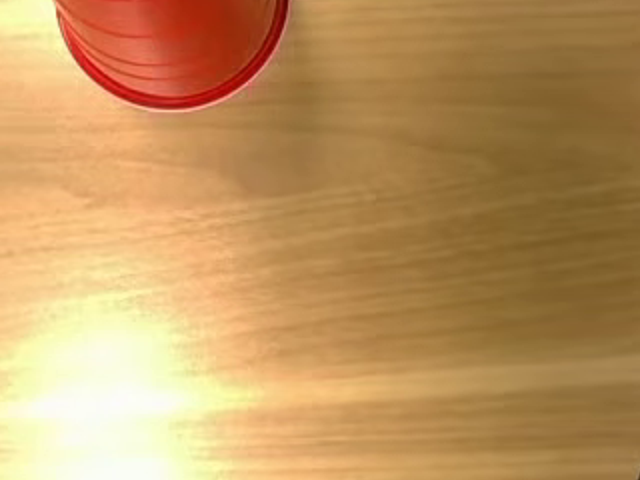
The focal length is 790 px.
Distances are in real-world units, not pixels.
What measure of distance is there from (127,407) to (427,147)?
0.533 feet

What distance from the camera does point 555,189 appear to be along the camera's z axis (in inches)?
12.90

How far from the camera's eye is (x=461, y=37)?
0.33 metres

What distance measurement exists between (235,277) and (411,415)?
91mm

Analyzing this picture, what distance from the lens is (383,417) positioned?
323 mm

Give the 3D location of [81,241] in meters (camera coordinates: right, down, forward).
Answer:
(-0.098, 0.000, 0.315)

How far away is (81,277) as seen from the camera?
0.32 meters

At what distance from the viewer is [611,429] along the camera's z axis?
1.079 feet

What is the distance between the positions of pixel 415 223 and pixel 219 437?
11.9cm

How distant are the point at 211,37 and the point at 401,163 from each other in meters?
0.10

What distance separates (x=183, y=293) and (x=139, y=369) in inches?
1.42

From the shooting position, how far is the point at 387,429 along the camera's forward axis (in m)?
0.32

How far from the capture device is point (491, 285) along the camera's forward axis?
326 mm

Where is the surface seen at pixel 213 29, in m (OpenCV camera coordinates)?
(-0.036, -0.071, 0.260)

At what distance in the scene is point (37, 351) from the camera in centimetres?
31.3

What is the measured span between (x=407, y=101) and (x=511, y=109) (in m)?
0.04

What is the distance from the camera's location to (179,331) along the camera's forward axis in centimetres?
31.7

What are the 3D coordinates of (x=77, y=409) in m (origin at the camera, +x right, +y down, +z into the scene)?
(-0.100, 0.070, 0.314)
